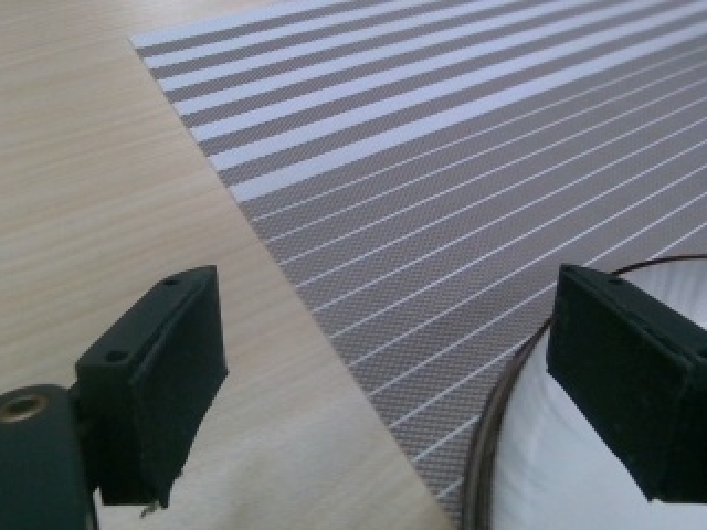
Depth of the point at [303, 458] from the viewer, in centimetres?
15.3 centimetres

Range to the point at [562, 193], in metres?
0.237 metres

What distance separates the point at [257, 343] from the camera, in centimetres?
17.4 centimetres

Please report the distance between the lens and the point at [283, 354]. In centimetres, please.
17.3 centimetres

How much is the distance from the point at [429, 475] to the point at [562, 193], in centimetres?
15.3 centimetres

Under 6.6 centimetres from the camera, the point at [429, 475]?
nope

